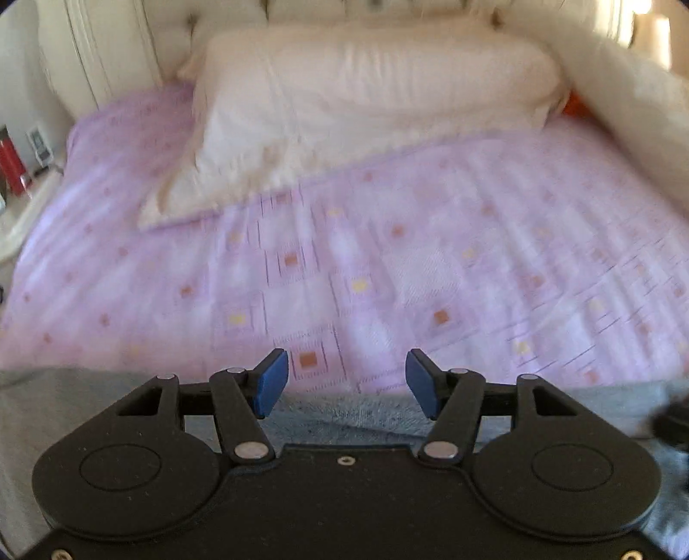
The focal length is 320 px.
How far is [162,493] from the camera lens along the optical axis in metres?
0.043

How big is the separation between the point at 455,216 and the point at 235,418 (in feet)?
0.792

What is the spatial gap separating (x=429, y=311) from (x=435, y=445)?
0.150 meters

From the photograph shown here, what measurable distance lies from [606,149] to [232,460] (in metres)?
0.586

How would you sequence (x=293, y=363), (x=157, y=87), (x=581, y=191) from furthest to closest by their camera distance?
(x=157, y=87), (x=581, y=191), (x=293, y=363)

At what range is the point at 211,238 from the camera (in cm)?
26.3

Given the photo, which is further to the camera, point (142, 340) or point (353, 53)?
point (353, 53)

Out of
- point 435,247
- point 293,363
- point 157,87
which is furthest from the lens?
point 157,87

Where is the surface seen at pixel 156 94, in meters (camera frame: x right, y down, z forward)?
(-0.430, -0.421, 0.526)

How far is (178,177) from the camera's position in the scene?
11.82 inches

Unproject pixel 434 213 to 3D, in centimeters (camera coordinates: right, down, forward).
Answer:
(7.3, -6.0, 26.5)

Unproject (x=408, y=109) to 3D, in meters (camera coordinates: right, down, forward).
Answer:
(0.072, -0.211, 0.346)

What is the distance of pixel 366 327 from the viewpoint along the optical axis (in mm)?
202

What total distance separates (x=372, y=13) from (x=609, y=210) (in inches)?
24.15

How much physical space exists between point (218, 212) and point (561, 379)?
12.43 inches

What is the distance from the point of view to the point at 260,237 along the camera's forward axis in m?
0.259

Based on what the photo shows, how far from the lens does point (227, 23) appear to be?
46.0cm

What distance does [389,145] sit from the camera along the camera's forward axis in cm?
33.4

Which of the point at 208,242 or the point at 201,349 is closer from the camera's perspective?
the point at 201,349

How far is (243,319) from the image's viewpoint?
21.1cm

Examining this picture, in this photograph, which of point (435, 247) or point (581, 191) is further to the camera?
point (581, 191)

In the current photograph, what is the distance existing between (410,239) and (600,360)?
17.5 centimetres

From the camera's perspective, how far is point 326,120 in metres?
0.325
